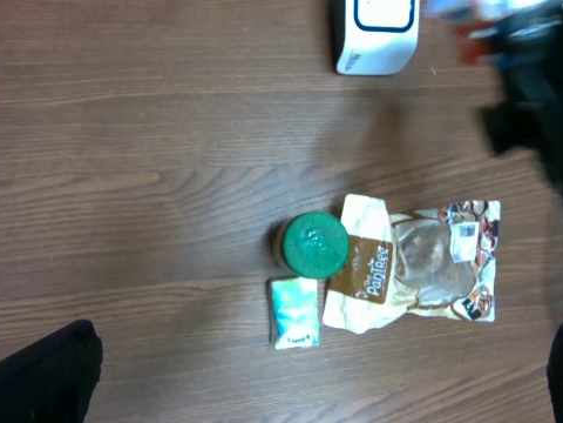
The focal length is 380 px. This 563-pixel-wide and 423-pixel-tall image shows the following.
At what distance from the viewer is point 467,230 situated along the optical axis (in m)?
0.461

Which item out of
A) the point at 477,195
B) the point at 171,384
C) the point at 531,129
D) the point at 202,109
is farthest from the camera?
the point at 477,195

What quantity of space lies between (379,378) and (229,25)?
464 mm

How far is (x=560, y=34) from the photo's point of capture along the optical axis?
0.766 feet

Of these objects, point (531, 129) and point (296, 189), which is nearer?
point (531, 129)

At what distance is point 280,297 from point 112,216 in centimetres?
20.3

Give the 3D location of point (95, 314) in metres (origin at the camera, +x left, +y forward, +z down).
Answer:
(0.195, 0.414, 0.108)

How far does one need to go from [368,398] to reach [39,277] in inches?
15.33

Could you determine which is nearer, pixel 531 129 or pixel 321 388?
pixel 531 129

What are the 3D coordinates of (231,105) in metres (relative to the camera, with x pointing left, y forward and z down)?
(0.058, 0.456, -0.126)

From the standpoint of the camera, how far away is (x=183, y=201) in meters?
0.438

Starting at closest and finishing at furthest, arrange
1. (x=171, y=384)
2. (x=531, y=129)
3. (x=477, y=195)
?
(x=531, y=129), (x=171, y=384), (x=477, y=195)

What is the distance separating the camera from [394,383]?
17.87 inches

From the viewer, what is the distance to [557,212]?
0.510m

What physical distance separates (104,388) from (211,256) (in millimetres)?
173

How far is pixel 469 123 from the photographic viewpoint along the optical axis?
0.502 m

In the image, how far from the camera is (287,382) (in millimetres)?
436

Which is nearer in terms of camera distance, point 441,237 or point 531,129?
point 531,129

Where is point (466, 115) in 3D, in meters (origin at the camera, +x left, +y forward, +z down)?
(-0.252, 0.502, -0.131)

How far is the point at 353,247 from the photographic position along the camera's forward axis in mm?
414

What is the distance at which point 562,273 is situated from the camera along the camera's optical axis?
0.502 meters

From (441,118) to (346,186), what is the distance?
16.6 centimetres

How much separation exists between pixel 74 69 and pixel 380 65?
35.1 cm
